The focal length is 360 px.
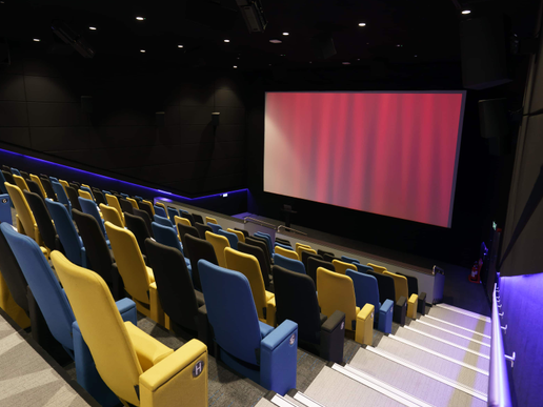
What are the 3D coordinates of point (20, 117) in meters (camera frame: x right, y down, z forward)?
(-5.48, -1.89, 7.99)

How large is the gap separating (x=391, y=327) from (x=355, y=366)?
1.26m

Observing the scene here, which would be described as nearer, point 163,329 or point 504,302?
point 163,329

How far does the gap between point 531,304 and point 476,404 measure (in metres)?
0.79

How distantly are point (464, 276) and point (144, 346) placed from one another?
8.00 metres

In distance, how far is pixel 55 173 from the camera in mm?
8807

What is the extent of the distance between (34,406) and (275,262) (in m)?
2.27

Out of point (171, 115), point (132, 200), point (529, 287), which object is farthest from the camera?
point (171, 115)

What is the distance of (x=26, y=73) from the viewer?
797cm

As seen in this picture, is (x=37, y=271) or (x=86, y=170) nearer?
(x=37, y=271)

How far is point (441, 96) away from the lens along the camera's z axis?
7.96m

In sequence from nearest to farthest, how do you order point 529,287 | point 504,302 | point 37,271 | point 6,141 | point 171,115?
point 37,271 → point 529,287 → point 504,302 → point 6,141 → point 171,115

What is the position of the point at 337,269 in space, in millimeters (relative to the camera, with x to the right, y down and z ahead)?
(809, 812, 4412)

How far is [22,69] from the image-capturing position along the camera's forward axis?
790cm

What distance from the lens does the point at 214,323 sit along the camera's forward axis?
199 centimetres

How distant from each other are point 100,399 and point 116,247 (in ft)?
3.37

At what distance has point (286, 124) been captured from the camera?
10.9 meters

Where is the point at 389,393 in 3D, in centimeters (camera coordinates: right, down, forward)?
(70, 113, 212)

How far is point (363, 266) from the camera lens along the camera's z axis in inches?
188

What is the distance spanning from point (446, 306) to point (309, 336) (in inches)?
169

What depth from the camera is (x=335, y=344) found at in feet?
7.95

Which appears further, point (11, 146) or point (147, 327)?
point (11, 146)

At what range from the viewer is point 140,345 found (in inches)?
55.7
